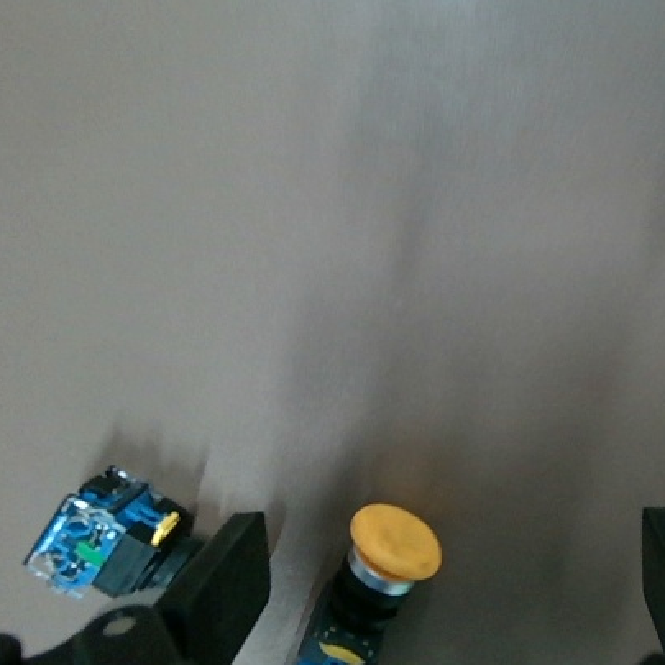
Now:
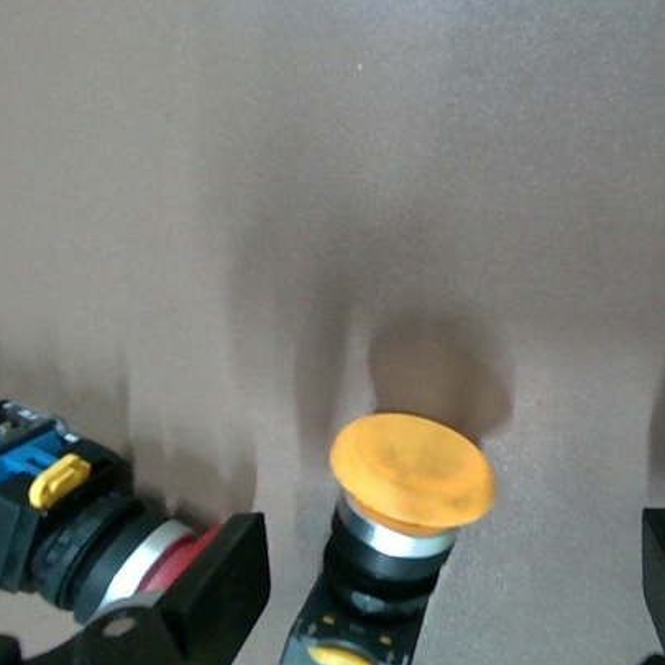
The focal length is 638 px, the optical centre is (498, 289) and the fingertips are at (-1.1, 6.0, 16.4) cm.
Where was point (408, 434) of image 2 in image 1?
[394, 520]
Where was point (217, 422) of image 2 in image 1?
[261, 495]
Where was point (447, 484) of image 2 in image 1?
[418, 554]
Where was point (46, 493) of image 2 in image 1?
[161, 537]
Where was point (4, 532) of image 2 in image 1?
[129, 559]
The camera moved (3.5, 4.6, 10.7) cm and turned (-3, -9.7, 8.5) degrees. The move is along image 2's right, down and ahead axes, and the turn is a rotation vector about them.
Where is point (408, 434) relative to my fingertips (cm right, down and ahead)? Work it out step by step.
Match in image 1: (394, 520)
Lens distortion: small
Without the rotation = (394, 520) rotated by (3, 9.7, -8.5) degrees = (535, 486)
Disparity in x = 535 - 408 = 127 px
Pixels from centre = 535 - 498 = 37 px
Depth = (focal length * move right - pixels from centre * move ahead) / disparity = (638 * 3.5 - 37 * 10.7) / 127 = (2233 - 395.9) / 127 = 1837.1 / 127 = 14.5 cm
Right of the camera = (x - centre x) * depth / focal length = (408 - 498) * 14.5 / 638 = -2.0 cm
Down from the camera = (y - centre y) * depth / focal length = (434 - 289) * 14.5 / 638 = 3.3 cm
From the fingertips = (right, down, depth) - fingertips = (-2.0, 3.3, 14.5) - (-1.1, 6.0, 16.4) = (-0.9, -2.7, -1.9) cm
Would the fingertips close on that exact spot? no
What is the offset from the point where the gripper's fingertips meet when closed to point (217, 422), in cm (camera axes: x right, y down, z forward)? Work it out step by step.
Match in image 1: (261, 495)
Lens distortion: small
Without the rotation = (261, 495) rotated by (3, 9.7, -8.5) degrees = (408, 474)
Disparity in x = 408 - 217 = 191 px
Pixels from centre = 408 - 498 = -90 px
Depth = (focal length * move right - pixels from centre * move ahead) / disparity = (638 * 3.5 - (-90) * 10.7) / 191 = (2233 - (-963)) / 191 = 3196 / 191 = 16.7 cm
Right of the camera = (x - centre x) * depth / focal length = (217 - 498) * 16.7 / 638 = -7.4 cm
Down from the camera = (y - centre y) * depth / focal length = (422 - 289) * 16.7 / 638 = 3.5 cm
From the fingertips = (right, down, depth) - fingertips = (-7.4, 3.5, 16.7) - (-1.1, 6.0, 16.4) = (-6.3, -2.5, 0.3) cm
Would the fingertips close on that exact spot? no
